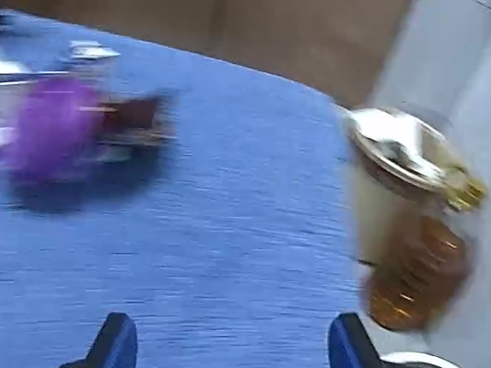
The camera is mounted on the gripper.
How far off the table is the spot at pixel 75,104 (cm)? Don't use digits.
seven centimetres

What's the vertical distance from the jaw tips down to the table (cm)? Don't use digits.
eleven centimetres

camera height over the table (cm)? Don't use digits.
twenty-two centimetres

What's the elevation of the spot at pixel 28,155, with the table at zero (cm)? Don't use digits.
four centimetres

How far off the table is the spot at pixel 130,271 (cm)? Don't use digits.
zero centimetres

